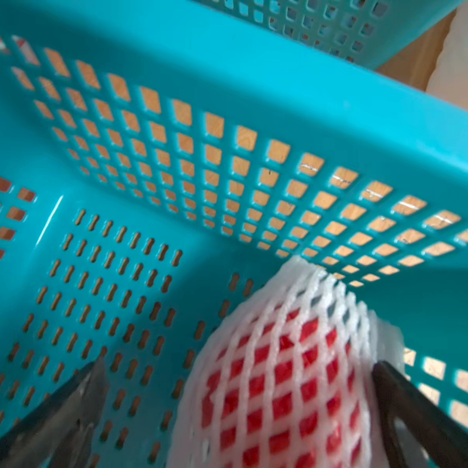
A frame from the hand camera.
wrist-cam gripper alignment to the teal basket @ (109, 156) (cm; count left and down as positive): (6.6, -5.7)
axial distance tip to the teal basket @ (109, 156) (cm): 7.2
